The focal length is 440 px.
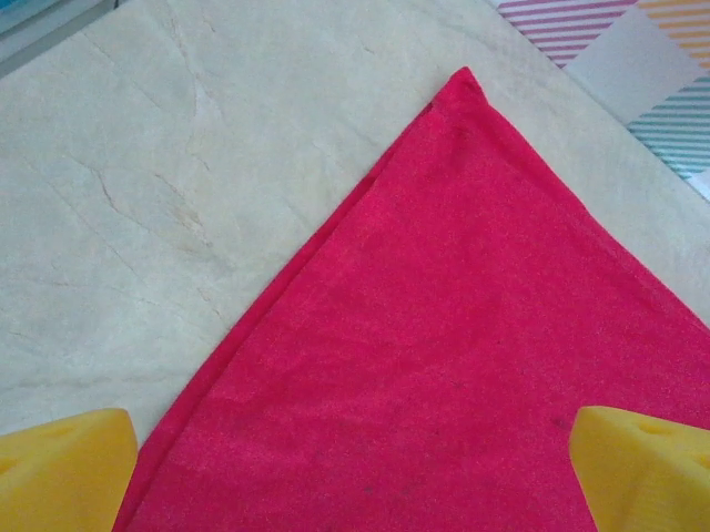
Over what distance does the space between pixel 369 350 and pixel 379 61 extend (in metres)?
0.23

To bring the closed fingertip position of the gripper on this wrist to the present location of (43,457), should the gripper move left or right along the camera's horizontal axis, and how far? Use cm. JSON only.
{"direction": "left", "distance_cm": 5.0}

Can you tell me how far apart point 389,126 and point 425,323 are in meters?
0.15

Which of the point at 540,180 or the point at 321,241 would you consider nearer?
the point at 321,241

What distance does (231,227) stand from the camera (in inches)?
10.24

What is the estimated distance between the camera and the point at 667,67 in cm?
38.2

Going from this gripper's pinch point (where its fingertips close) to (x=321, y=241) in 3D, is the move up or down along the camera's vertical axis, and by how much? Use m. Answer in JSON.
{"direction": "up", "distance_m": 0.052}

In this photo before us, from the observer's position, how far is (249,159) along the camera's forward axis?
10.93 inches

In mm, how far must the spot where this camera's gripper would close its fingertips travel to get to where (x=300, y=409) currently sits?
157

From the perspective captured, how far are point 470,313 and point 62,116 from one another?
0.913 ft

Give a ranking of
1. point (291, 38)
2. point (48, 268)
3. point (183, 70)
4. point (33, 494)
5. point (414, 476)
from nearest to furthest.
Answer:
1. point (33, 494)
2. point (48, 268)
3. point (414, 476)
4. point (183, 70)
5. point (291, 38)

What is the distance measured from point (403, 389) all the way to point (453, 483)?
0.204ft

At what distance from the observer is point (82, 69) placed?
0.843ft

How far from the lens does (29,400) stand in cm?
20.0

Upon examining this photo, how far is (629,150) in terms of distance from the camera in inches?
16.78

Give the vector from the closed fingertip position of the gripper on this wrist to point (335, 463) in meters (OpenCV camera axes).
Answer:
(-0.008, 0.073, 0.146)

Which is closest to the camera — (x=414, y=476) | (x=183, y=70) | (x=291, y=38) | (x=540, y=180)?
(x=414, y=476)

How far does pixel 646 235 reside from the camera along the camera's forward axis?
15.60 inches

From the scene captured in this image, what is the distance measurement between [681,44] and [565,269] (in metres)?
0.22

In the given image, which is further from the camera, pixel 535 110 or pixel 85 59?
pixel 535 110

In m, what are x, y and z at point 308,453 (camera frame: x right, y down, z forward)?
(-0.021, 0.101, 0.235)

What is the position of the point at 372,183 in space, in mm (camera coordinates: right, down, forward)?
(16, -59, 305)

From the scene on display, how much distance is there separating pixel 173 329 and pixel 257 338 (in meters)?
0.04

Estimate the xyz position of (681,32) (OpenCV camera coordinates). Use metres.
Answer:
(0.277, -0.196, 0.360)

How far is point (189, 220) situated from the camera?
9.94 inches

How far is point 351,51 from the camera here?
335 mm

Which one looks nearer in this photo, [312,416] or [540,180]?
[312,416]
